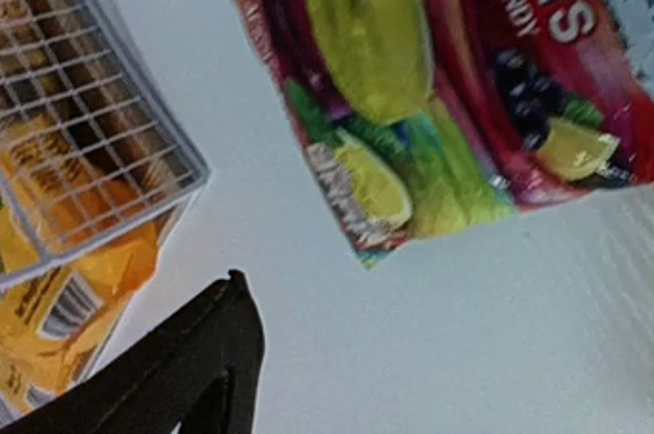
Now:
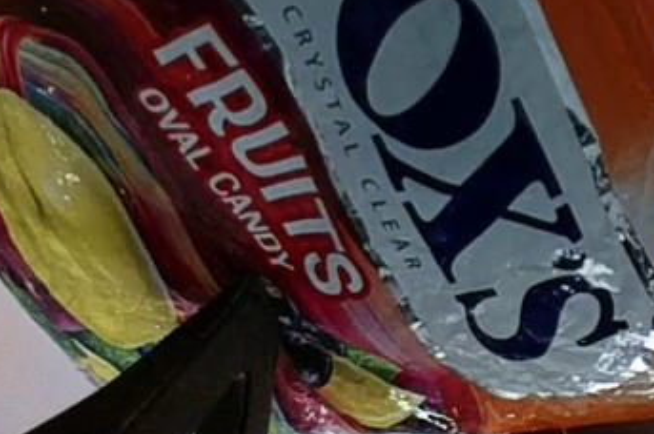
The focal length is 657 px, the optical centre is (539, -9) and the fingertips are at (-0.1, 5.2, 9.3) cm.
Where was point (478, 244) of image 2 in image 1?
out of view
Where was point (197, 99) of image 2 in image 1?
out of view
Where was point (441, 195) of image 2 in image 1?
out of view
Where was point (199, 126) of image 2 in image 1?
out of view
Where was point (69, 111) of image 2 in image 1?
out of view
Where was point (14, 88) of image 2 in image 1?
out of view
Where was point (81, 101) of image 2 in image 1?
out of view
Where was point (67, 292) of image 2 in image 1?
[350, 73]
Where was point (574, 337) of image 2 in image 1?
out of view
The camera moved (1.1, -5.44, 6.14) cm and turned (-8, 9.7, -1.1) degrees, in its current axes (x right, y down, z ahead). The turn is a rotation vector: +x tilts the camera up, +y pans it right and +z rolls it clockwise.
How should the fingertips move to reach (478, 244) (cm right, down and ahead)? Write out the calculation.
Match in image 1: out of view, so can't triangulate
Depth ≈ 7.7 cm
Right of the camera ≈ -0.8 cm
Down from the camera ≈ 3.1 cm
From the fingertips = (right, down, depth) − fingertips = (-0.8, 3.1, 7.7) − (-0.1, 5.2, 9.3) = (-0.7, -2.1, -1.6) cm
Would closing now pinch that exact spot? no
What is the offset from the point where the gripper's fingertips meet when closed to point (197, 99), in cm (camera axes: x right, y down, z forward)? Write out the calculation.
Match in image 1: out of view, so can't triangulate
Depth ≈ 7.5 cm
Right of the camera ≈ -4.3 cm
Down from the camera ≈ 1.4 cm
From the fingertips = (right, down, depth) − fingertips = (-4.3, 1.4, 7.5) − (-0.1, 5.2, 9.3) = (-4.2, -3.8, -1.8) cm
Would closing now pinch that exact spot? no
